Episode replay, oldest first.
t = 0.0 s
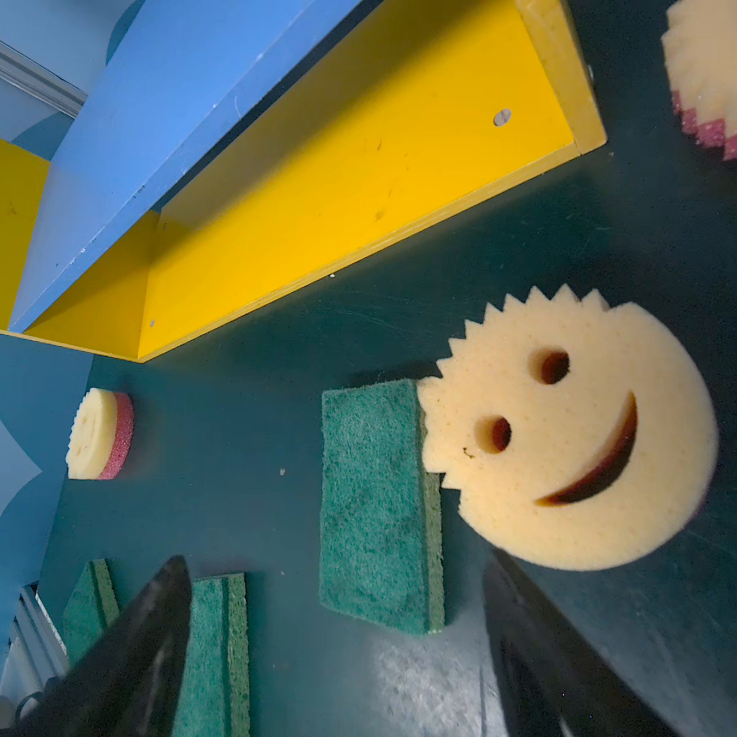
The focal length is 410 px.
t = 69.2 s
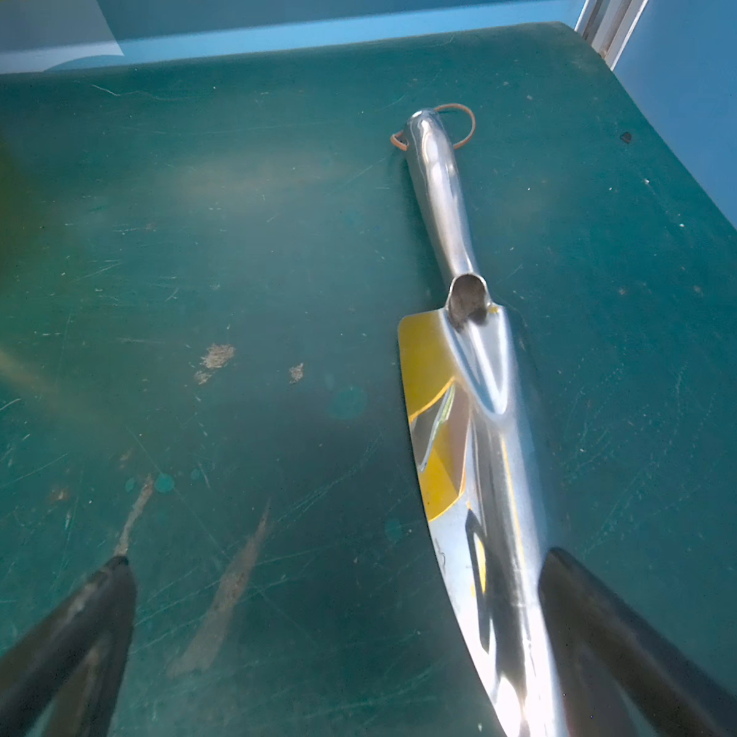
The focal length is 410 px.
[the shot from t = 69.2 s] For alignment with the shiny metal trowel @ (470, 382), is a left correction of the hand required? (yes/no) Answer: no
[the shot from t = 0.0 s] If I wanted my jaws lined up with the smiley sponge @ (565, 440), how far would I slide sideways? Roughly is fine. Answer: right by 0.09 m
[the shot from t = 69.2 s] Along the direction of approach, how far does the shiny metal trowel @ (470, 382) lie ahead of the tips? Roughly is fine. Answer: roughly 0.09 m
